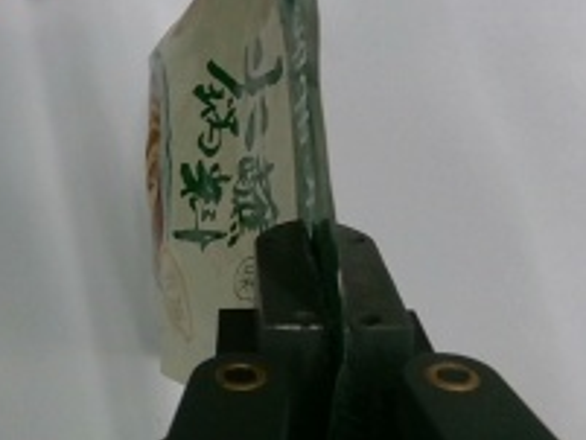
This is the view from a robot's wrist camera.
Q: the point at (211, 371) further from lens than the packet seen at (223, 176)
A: no
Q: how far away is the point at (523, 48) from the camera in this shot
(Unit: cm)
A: It's 29.7 centimetres away.
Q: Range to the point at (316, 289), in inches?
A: Close to 3.5 inches.
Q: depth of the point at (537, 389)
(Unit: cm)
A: The camera is 25.6 centimetres from the point at (537, 389).
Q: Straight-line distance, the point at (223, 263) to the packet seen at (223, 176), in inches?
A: approx 0.9 inches
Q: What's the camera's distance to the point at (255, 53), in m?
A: I'd say 0.118 metres.
